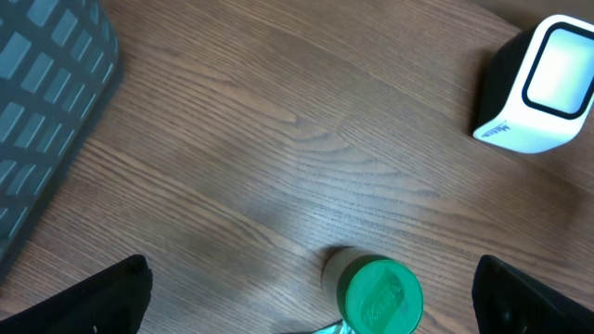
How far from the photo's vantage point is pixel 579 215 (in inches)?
14.50

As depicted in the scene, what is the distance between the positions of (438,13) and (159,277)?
44.8 cm

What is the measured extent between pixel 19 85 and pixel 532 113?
0.43m

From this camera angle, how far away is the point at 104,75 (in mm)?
266

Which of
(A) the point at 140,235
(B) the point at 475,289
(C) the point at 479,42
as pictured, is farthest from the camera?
(C) the point at 479,42

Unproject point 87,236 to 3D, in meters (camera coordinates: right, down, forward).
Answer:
(-0.204, 0.066, 0.289)

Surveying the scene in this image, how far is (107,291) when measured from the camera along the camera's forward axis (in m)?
0.07

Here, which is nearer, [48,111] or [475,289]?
[475,289]

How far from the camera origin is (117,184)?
29.9 centimetres

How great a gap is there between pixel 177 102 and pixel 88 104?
0.08 m

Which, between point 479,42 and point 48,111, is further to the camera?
point 479,42

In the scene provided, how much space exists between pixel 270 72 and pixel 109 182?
20.2cm

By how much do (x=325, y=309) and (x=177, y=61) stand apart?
1.006ft

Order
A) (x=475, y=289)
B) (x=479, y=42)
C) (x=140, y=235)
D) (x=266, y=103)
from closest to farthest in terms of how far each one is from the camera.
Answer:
(x=475, y=289) < (x=140, y=235) < (x=266, y=103) < (x=479, y=42)

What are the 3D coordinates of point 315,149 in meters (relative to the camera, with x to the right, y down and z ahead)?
(0.018, -0.019, 0.333)

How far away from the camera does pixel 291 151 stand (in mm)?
329

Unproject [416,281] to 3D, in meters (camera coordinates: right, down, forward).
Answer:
(0.095, 0.092, 0.241)

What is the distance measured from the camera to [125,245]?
0.959 feet

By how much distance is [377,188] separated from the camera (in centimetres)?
33.7

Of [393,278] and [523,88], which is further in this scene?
[523,88]

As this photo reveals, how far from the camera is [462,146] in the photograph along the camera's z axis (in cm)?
36.0

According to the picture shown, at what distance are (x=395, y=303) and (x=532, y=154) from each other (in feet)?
0.93

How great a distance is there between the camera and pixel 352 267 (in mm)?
249
